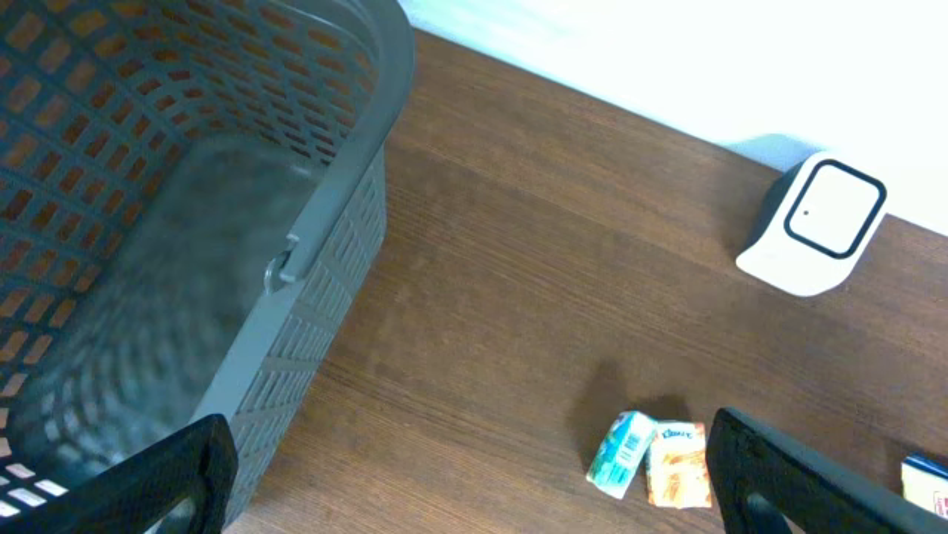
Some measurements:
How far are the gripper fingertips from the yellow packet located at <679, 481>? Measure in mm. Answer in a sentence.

The gap between the jaw tips and the yellow packet located at <679, 481> is about 438 millimeters.

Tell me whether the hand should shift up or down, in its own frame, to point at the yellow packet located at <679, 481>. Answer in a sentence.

To aim directly at the yellow packet located at <679, 481>, the end effector must shift, in its own frame, down.

